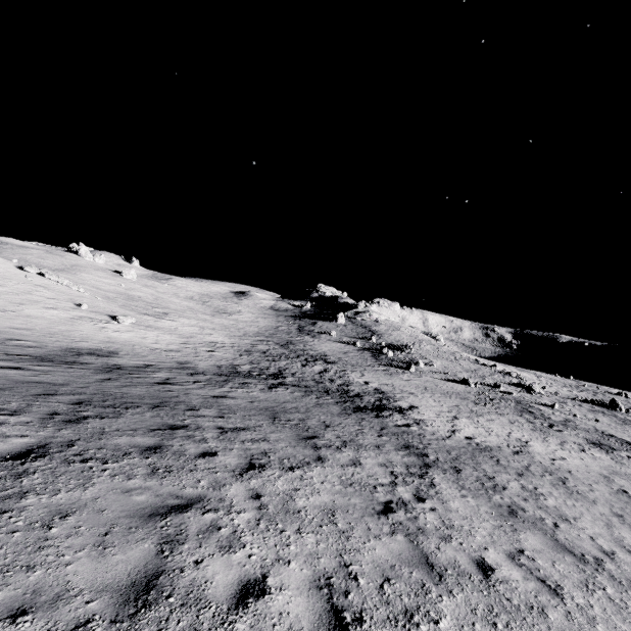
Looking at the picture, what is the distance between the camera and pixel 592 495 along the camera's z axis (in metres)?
11.3

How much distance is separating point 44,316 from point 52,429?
81.9 ft

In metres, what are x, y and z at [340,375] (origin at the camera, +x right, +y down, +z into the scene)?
(2.46, 5.97, 31.85)

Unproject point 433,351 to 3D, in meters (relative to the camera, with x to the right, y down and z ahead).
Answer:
(24.64, 7.83, 67.83)

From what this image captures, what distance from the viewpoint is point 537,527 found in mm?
7716

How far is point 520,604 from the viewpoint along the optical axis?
469cm

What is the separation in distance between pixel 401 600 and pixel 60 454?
20.3 ft

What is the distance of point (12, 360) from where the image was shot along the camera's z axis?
13.8m

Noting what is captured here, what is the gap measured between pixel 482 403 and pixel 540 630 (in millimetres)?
28803

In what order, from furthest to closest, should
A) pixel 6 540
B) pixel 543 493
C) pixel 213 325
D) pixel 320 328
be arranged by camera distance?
pixel 320 328 > pixel 213 325 > pixel 543 493 > pixel 6 540

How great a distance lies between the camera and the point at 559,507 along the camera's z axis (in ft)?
30.7

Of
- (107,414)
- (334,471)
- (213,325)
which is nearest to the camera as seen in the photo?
(334,471)

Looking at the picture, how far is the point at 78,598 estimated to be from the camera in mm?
3128

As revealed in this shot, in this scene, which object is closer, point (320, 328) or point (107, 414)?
point (107, 414)

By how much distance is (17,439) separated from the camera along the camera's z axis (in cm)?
626

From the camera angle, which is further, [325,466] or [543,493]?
[543,493]

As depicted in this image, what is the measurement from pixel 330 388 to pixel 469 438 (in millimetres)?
10528

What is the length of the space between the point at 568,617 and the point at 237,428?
27.0 ft

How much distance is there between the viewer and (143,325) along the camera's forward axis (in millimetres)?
35074

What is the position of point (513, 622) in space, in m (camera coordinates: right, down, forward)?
(2.65, 4.13, 4.29)

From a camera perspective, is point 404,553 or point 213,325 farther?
point 213,325

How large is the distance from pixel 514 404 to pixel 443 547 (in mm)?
32834

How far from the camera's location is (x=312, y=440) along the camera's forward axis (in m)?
10.4
